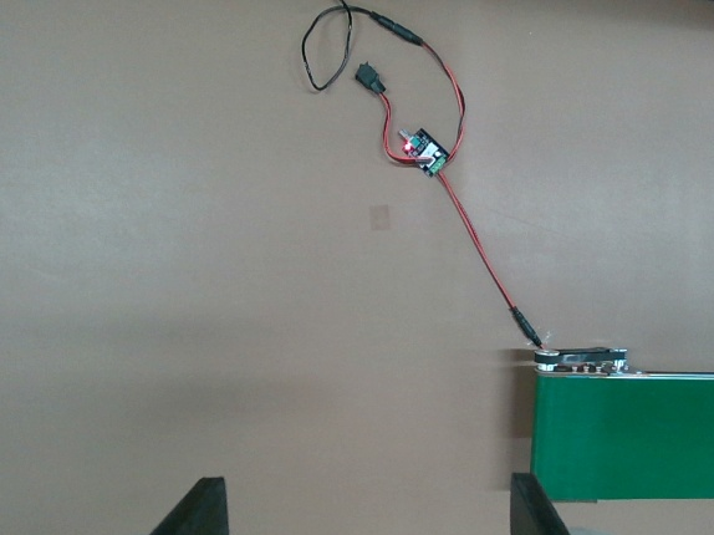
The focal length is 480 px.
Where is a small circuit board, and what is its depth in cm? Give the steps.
Position in the image: (418, 146)
Edges: (403, 129), (440, 167)
Span in the image = √((440 − 403)² + (167 − 129)²) = 53 px
True span ≈ 6.5 cm
Depth = focal length × true span ÷ span in the image = 480 × 6.5 ÷ 53 = 58.9 cm
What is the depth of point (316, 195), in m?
0.581
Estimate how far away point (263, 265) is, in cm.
58.6
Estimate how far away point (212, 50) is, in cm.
55.5
